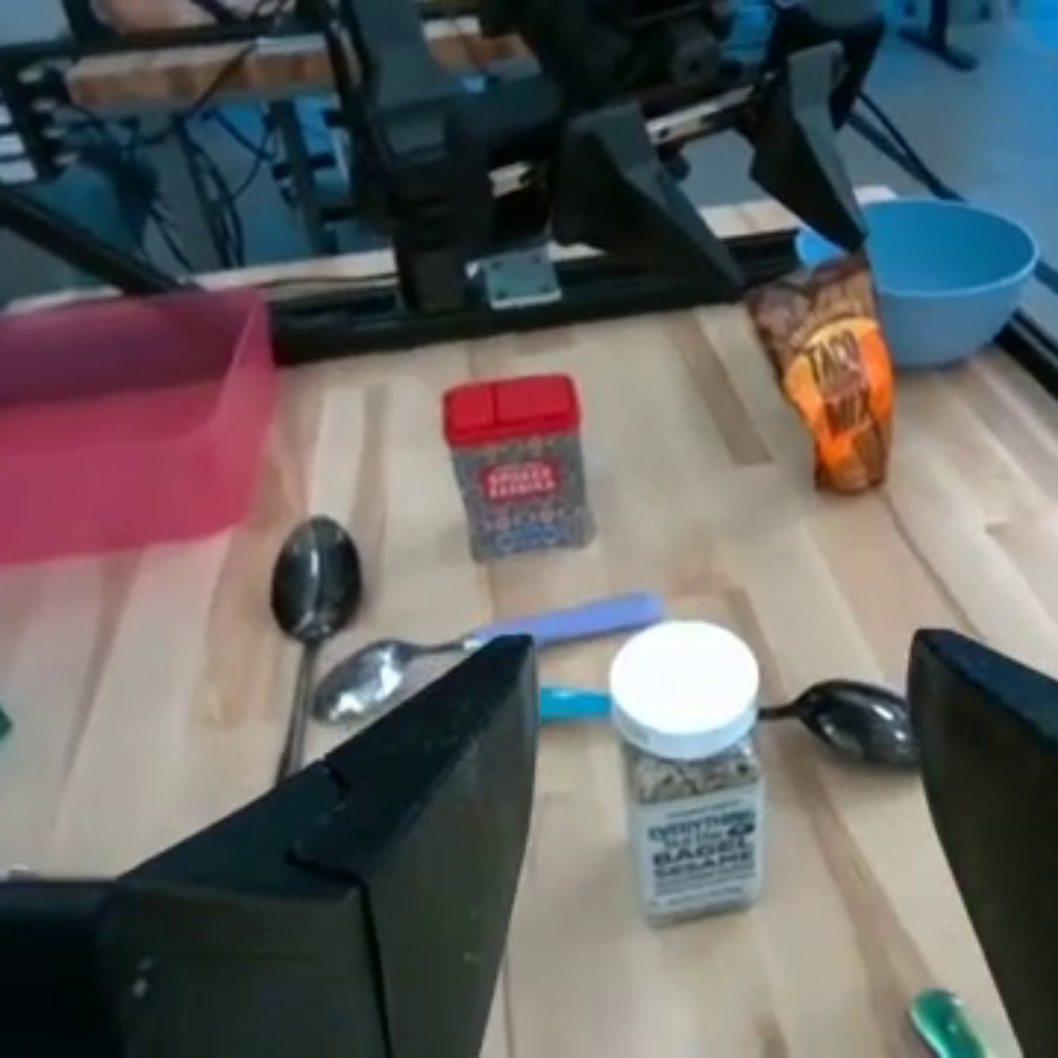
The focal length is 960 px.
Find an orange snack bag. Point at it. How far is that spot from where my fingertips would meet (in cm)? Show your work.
Where the fingertips would meet: at (746, 683), depth ~ 10.9 cm
Orange snack bag: at (833, 374), depth ~ 49.7 cm
Forward = object depth - fingertip depth = 49.7 - 10.9 = 38.8 cm
Right of the fingertips ~ 8.2 cm
Down from the fingertips ~ -9.4 cm
Straight-line distance = sqrt(forward**2 + right**2 + down**2) = sqrt(38.8**2 + 8.2**2 + (-9.4)**2) = 40.8 cm
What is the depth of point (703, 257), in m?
0.336
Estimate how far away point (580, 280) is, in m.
0.720
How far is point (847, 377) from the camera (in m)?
0.501
